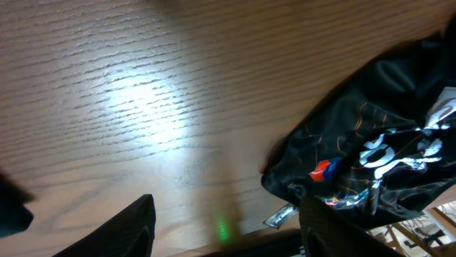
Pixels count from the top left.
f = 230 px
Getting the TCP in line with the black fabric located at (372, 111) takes 5.0 inches right and 0.0 inches up.
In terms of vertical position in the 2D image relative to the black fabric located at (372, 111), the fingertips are further down.
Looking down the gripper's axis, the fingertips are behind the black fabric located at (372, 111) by 4.5 inches.
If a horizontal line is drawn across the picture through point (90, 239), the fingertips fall above it.
